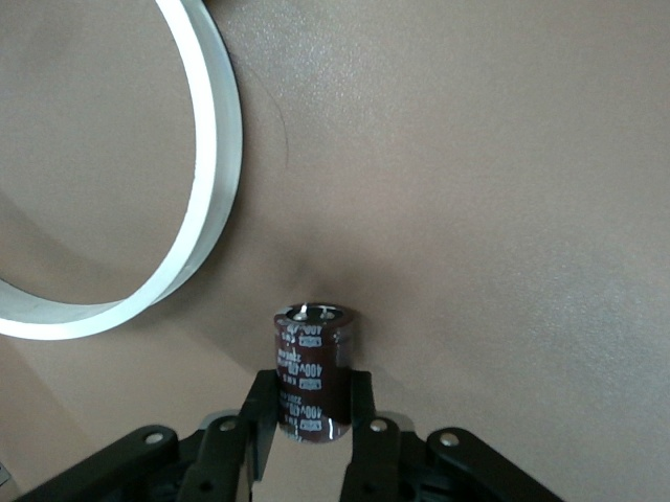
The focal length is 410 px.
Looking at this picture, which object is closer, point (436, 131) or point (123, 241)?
point (436, 131)

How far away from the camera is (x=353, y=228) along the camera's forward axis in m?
0.16

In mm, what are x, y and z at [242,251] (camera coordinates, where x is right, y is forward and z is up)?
(-40, 167, 2)

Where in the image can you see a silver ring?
[209, 188]

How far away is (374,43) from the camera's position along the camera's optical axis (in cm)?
14.5

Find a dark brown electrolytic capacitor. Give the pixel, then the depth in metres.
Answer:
(311,368), 0.139 metres

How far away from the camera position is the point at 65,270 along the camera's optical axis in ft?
0.59

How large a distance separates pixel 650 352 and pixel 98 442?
0.25 meters

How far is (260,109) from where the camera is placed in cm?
15.5

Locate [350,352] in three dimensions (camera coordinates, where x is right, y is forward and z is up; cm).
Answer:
(0.4, 14.8, -3.6)

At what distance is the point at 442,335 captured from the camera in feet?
0.54

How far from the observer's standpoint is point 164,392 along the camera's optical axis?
0.610 feet

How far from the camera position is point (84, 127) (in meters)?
0.17

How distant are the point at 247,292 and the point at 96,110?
0.10 m

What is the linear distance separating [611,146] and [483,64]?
54 mm

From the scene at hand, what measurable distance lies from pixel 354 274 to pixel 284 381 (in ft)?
0.16

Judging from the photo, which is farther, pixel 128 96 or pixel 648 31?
pixel 128 96

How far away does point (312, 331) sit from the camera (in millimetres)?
138
